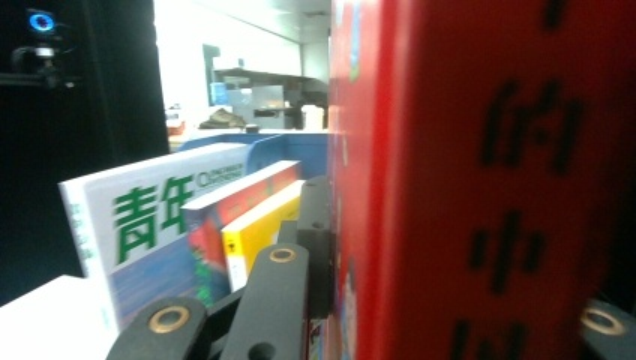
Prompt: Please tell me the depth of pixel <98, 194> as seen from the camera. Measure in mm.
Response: Somewhere near 234 millimeters.

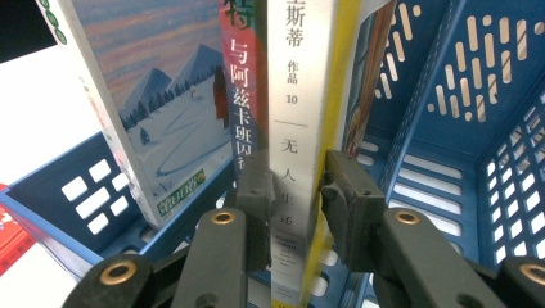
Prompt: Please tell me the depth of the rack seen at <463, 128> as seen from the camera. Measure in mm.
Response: Somewhere near 261 millimeters.

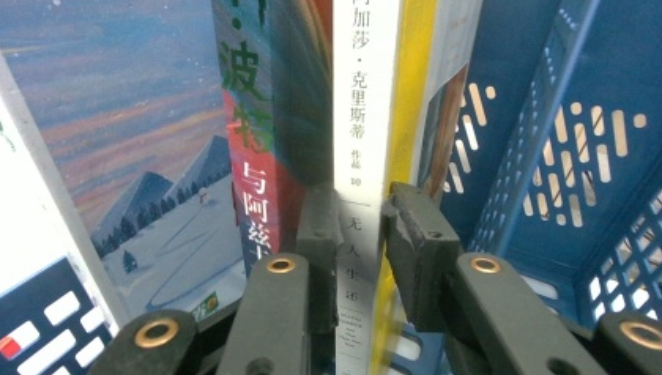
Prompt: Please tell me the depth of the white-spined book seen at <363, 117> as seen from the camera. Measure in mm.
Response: Somewhere near 78 millimeters.

